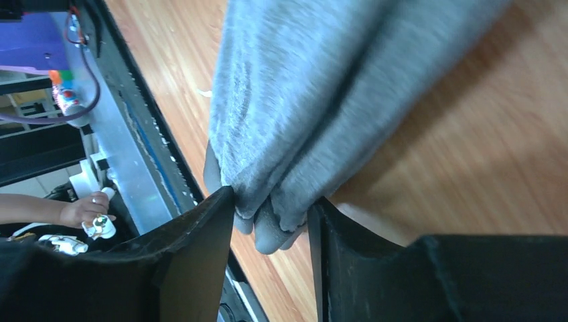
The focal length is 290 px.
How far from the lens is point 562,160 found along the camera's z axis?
0.076 meters

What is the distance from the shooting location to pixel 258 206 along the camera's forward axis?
14.0 cm

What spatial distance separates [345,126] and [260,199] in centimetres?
5.7

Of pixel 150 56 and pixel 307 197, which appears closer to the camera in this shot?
pixel 307 197

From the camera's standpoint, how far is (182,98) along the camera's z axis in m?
0.252

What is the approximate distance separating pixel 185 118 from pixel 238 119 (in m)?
0.148

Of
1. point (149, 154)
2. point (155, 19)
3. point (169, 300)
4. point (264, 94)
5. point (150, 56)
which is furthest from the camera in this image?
point (149, 154)

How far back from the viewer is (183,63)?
0.228 m

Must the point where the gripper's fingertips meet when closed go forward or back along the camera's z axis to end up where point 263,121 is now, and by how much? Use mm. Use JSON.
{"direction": "back", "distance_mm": 32}

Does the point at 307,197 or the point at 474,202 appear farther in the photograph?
the point at 307,197

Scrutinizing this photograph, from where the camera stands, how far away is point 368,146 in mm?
102

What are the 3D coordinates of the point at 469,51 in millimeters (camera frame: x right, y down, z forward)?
(55, -31, 82)

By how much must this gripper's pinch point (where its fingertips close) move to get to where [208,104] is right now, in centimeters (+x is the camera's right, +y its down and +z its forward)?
(-4.9, -6.0, 6.9)

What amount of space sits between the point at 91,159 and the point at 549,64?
105.7 cm

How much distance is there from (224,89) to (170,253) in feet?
0.291

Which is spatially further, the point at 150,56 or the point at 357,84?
the point at 150,56

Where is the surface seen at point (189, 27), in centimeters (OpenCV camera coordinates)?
(-6.5, -9.3, 20.1)

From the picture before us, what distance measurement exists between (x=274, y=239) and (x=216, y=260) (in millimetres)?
39

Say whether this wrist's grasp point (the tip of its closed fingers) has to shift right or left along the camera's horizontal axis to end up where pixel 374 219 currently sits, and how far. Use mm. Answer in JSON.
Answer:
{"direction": "right", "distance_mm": 49}

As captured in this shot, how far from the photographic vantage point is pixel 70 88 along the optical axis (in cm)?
77.4

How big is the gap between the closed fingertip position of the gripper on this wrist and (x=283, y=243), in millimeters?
28

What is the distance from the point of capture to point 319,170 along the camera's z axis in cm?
11.3

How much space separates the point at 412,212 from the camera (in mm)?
115

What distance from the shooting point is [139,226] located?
721mm

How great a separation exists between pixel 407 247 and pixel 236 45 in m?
0.111

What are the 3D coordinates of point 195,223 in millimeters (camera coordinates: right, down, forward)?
(-28, 21, 95)

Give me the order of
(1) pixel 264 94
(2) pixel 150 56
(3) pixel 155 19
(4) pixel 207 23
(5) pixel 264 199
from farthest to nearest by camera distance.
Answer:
(2) pixel 150 56
(3) pixel 155 19
(4) pixel 207 23
(5) pixel 264 199
(1) pixel 264 94
